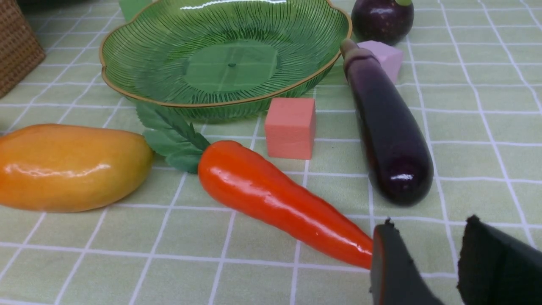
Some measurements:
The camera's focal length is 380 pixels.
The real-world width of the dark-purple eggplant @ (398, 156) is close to 3.8 centimeters.
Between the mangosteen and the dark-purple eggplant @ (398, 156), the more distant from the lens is the mangosteen.
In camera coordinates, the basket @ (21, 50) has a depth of 42.7 centimeters.
